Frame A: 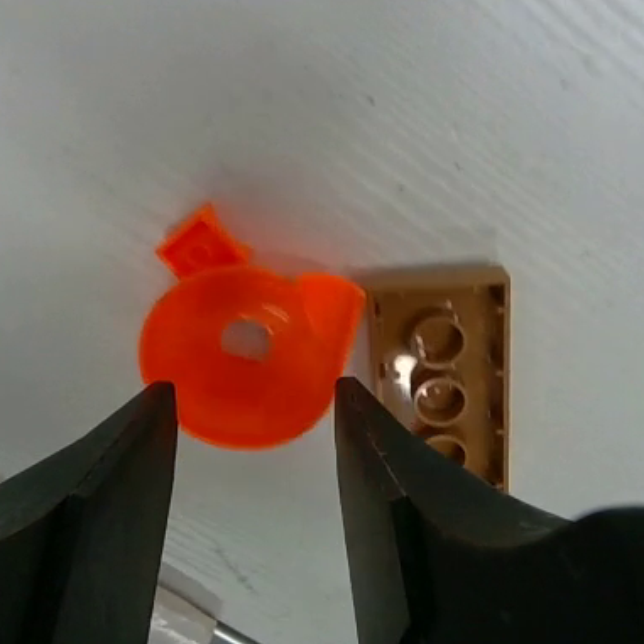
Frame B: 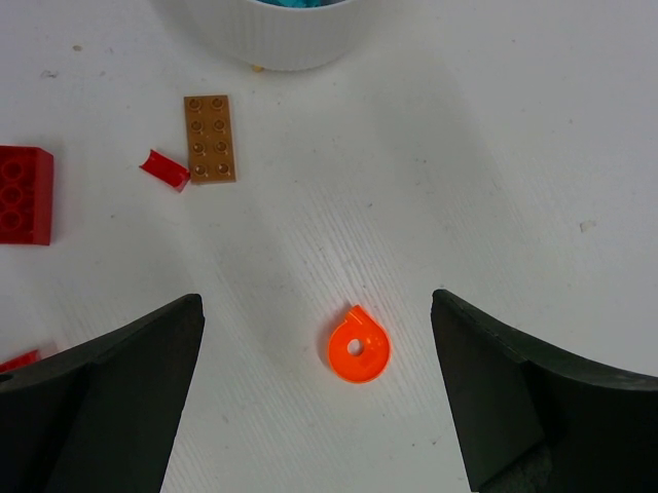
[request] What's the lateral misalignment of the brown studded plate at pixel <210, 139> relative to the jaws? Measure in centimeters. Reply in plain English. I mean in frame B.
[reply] 8.1 centimetres left.
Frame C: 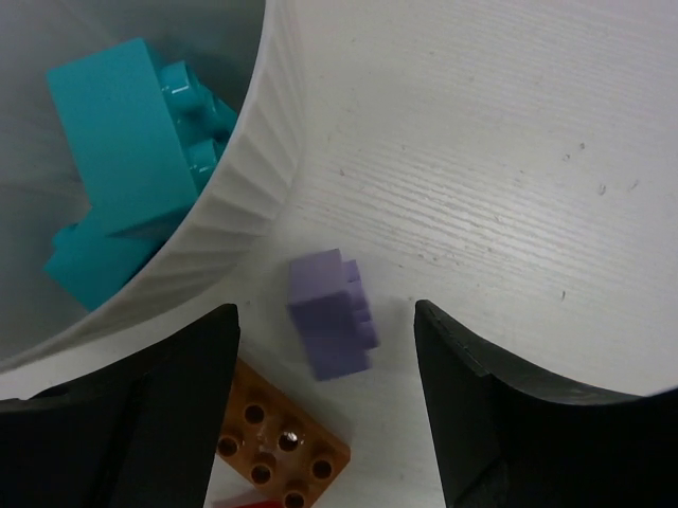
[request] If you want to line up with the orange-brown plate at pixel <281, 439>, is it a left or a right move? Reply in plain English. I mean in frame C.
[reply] Left, that's it.
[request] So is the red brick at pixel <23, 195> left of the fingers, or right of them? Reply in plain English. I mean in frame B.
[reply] Easy: left.
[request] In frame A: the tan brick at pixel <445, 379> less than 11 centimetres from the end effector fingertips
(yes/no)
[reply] Yes
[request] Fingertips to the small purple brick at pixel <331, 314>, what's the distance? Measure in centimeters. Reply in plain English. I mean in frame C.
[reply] It's 0.6 centimetres.
